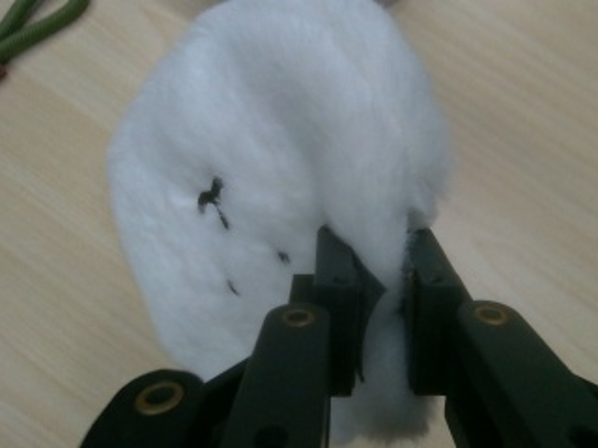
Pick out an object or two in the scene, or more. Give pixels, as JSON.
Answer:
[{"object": "white plush toy", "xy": [266, 157]}]

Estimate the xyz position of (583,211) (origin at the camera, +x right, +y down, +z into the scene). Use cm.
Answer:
(15.7, -0.7, 21.0)

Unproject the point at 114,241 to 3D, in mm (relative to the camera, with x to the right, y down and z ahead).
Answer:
(-95, 9, 220)

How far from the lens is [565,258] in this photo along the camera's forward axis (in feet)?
0.677

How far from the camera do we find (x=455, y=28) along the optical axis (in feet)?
0.762

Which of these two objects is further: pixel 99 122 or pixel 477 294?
pixel 99 122

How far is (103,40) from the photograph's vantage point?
240 millimetres

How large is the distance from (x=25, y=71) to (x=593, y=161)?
0.323 meters

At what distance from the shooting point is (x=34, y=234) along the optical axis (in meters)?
0.223

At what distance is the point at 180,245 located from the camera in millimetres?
165

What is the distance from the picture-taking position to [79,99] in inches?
9.23

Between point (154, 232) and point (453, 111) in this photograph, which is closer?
point (154, 232)

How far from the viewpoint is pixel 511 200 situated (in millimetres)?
213

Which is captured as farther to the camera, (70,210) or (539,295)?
(70,210)

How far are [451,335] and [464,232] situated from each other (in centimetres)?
15.2

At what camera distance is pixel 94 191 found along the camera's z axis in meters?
0.225

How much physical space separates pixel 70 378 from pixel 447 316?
0.667ft

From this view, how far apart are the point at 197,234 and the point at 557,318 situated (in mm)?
185
